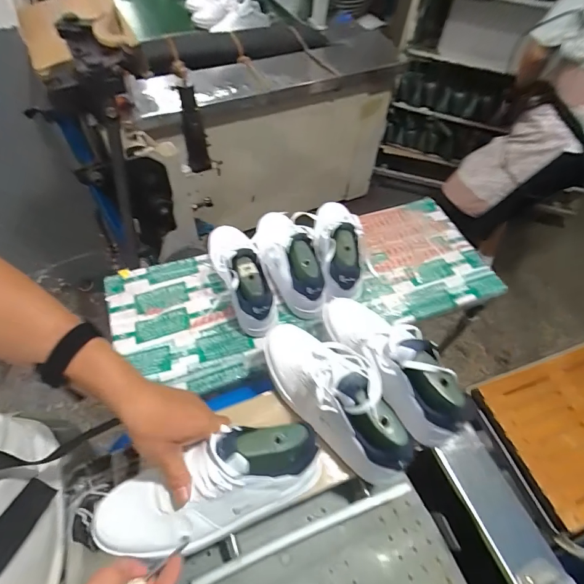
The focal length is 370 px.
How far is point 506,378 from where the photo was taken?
80.3 centimetres

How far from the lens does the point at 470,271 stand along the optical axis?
2.771 feet

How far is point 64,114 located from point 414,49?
52.36 inches

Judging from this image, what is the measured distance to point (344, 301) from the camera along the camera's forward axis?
2.197 ft

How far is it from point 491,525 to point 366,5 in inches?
94.72

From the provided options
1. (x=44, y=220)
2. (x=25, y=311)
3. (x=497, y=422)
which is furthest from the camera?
(x=44, y=220)

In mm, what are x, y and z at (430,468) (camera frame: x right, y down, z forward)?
(212, 270, 563)

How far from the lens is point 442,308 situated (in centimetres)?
79.5

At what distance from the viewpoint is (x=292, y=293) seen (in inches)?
29.41

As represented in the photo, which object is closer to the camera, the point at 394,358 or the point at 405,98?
the point at 394,358

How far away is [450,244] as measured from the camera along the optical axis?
2.928 feet

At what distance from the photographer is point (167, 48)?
1.27 m

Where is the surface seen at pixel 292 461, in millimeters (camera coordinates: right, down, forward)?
(0, 207, 449)

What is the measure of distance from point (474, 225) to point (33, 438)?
1286 millimetres

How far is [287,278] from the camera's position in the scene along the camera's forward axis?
75.5 cm

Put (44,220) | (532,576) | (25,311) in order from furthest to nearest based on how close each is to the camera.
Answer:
(44,220) > (532,576) > (25,311)

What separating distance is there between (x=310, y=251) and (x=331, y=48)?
117.3 cm

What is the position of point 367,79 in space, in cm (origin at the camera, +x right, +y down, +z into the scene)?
(27.9, -78.4, 136.0)

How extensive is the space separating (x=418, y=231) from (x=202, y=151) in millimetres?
616

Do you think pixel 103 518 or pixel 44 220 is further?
pixel 44 220

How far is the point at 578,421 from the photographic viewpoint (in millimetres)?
748

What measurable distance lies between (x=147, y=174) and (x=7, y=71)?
0.48 metres
